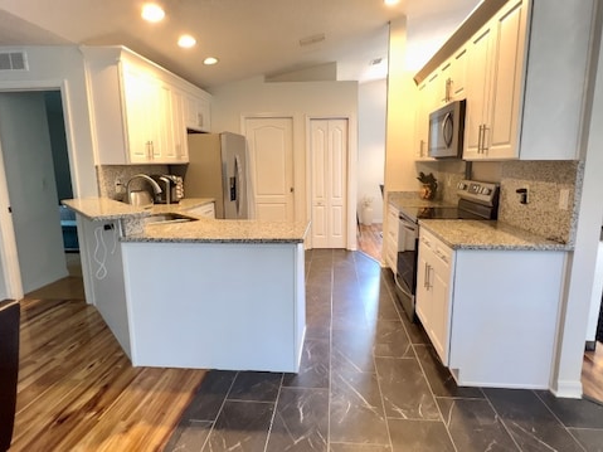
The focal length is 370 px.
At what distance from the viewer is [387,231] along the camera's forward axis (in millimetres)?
4647

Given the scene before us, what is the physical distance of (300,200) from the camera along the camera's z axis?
5621mm

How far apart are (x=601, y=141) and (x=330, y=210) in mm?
3881

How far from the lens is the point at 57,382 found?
2365 mm

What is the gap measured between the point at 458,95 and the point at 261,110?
122 inches

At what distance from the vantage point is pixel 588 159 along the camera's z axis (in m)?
1.97

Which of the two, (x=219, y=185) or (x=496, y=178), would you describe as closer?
(x=496, y=178)

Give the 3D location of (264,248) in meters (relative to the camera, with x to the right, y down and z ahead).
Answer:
(-0.23, 0.14, 2.31)

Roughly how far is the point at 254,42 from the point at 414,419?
3700 mm

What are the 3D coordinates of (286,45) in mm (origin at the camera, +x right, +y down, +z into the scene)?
(-173, -2045, 4219)

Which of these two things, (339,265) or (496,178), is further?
(339,265)

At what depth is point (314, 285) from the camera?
4.06 metres

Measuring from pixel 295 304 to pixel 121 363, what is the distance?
1.31 meters

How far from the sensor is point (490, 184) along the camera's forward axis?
302cm

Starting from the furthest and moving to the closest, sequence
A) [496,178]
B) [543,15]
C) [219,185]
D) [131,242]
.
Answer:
[219,185]
[496,178]
[131,242]
[543,15]

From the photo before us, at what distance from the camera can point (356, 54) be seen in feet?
17.0

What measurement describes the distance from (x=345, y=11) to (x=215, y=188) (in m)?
2.39

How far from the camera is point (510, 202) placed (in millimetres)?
2746

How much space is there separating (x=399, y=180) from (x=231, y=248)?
285cm

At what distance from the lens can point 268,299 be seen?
2.36m

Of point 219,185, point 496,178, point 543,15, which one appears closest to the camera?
point 543,15

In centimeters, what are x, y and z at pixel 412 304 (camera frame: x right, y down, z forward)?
(92, 65, 308)

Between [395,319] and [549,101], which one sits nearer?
[549,101]
